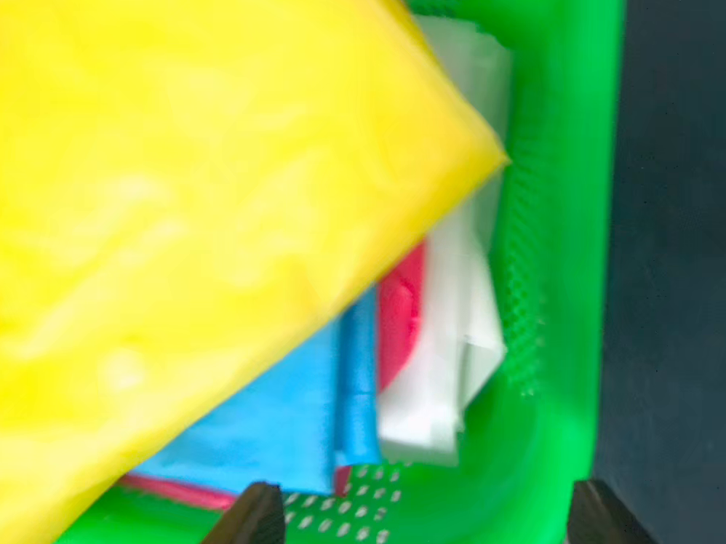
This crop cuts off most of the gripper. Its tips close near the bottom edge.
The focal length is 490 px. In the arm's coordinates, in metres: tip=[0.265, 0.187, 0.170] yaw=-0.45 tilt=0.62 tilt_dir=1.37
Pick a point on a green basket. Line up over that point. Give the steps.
Green basket: pixel (435, 540)
Spot straight below the gripper: (461, 419)
Gap right in the image ≈ -0.008 m
Gap up in the image ≈ -0.032 m
Image right, in the arm's axes = (cos(yaw), sin(yaw)) = (cos(-0.45), sin(-0.45)) = (0.900, -0.435)
Image up, in the arm's axes = (-sin(yaw), cos(yaw)) = (0.435, 0.900)
Move = gap right × image right + gap up × image up = -0.008 × (0.900, -0.435) + (-0.032) × (0.435, 0.900) = (-0.021, -0.025) m
Target = tip + move = (0.265, 0.187) + (-0.021, -0.025) = (0.244, 0.162) m
Distance to move = √((-0.021)² + (-0.025)²) = 0.033 m
Already lined up (within 0.02 m)? 0.033 ≥ 0.02, so no
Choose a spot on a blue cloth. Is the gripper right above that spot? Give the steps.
Blue cloth: pixel (294, 428)
Spot straight below the gripper: (461, 419)
Gap right in the image ≈ -0.052 m
Gap up in the image ≈ 0.003 m
Image right, in the arm's axes = (cos(yaw), sin(yaw)) = (cos(-0.45), sin(-0.45)) = (0.900, -0.435)
Image up, in the arm's axes = (-sin(yaw), cos(yaw)) = (0.435, 0.900)
Move = gap right × image right + gap up × image up = -0.052 × (0.900, -0.435) + 0.003 × (0.435, 0.900) = (-0.045, 0.025) m
Target = tip + move = (0.265, 0.187) + (-0.045, 0.025) = (0.220, 0.212) m
Distance to move = √((-0.045)² + 0.025²) = 0.051 m
Lined up (within 0.02 m)? 0.051 ≥ 0.02, so no
